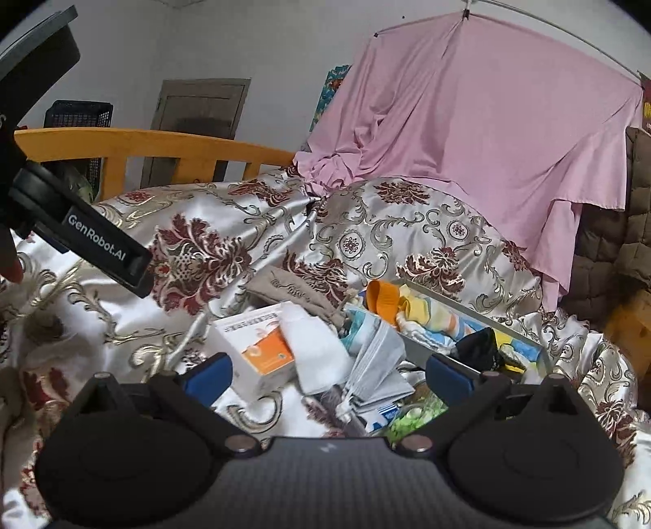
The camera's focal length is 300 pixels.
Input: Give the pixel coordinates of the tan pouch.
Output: <293, 291>
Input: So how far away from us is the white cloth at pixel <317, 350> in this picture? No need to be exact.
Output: 31 centimeters
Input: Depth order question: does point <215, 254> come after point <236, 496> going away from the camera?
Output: yes
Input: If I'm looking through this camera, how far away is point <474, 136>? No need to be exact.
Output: 98 centimeters
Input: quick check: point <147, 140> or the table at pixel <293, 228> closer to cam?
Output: I can't find the table in this picture.
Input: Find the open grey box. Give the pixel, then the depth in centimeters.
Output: <480, 321>, 58 centimeters
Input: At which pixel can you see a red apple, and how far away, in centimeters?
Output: There isn't a red apple in this view.
